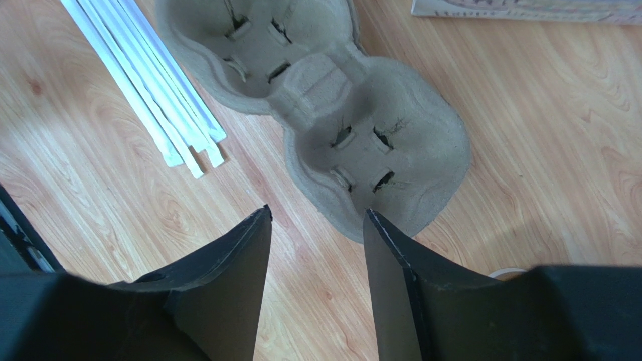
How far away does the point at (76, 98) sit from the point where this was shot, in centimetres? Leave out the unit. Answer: 33.1
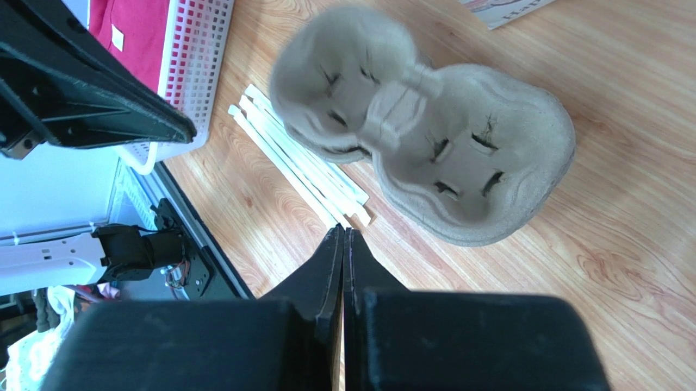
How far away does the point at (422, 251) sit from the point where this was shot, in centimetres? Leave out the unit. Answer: 35.6
